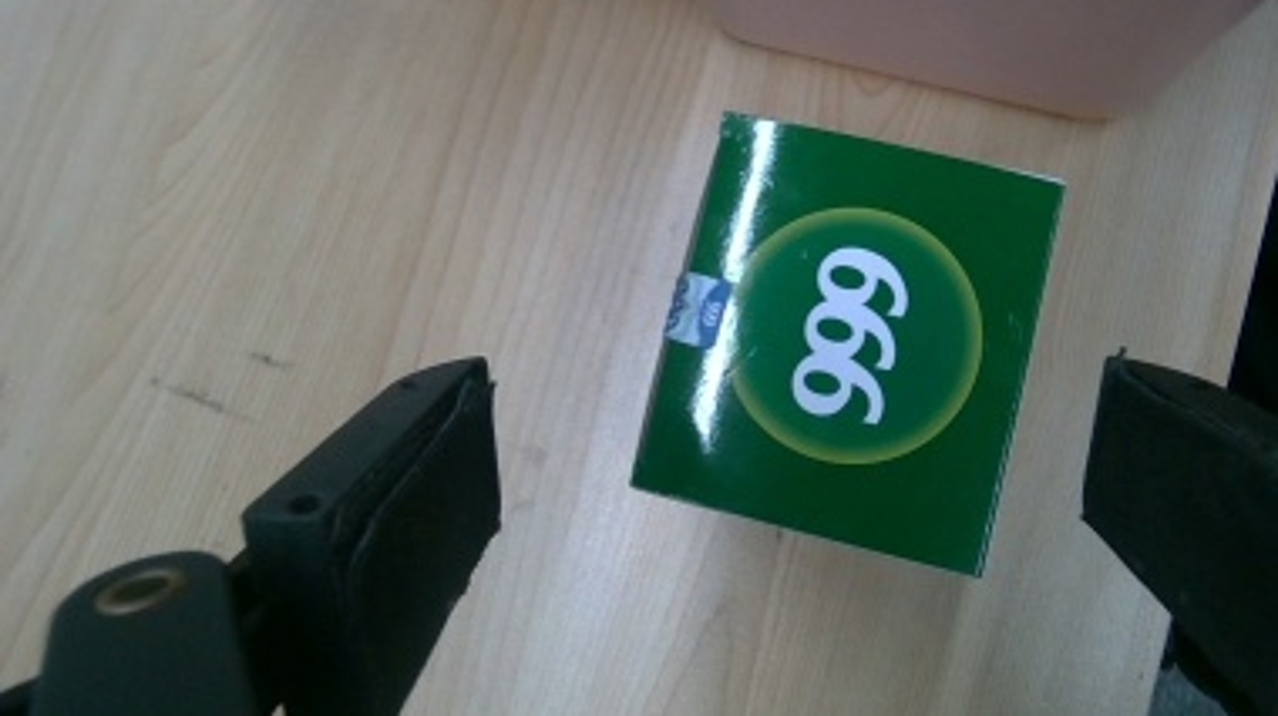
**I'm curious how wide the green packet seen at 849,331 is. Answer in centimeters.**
approx. 7.2 cm

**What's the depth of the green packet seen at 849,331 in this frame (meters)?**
approx. 0.149 m

